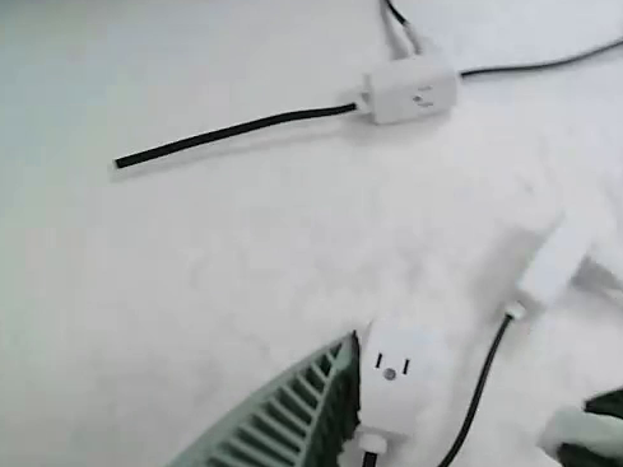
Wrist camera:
Q: How long is the white plug near (413,88) please? Answer in millimeters.
A: Approx. 49 millimetres
Q: i need the depth for the white plug near (413,88)
Answer in millimeters.
A: Approx. 294 millimetres
